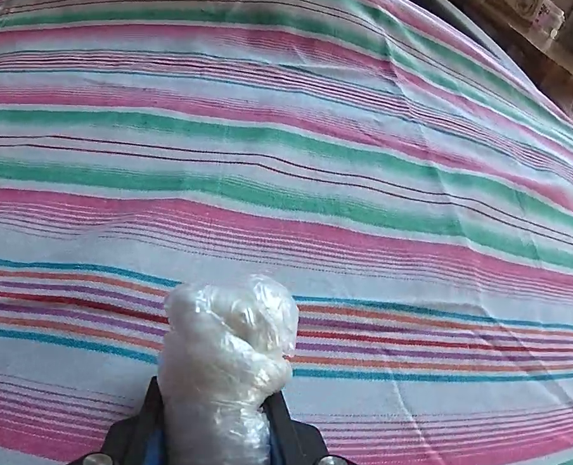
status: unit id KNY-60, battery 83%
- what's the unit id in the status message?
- KNY-60
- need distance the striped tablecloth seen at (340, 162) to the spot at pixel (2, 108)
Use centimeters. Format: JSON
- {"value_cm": 18.9}
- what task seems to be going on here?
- it's hard to tell from this one view, but it might be handling something over the cloth or smoothing it out.
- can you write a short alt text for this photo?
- a wrist camera view looking over a colourful cloth, with dark gripper parts at the bottom edge.
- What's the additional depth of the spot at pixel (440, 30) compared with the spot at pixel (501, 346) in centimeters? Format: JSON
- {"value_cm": 18.2}
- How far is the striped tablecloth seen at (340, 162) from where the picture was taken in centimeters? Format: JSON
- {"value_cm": 20.0}
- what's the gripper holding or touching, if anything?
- maybe a shiny whitish plastic-wrapped bundle, though it could be part of the gripper
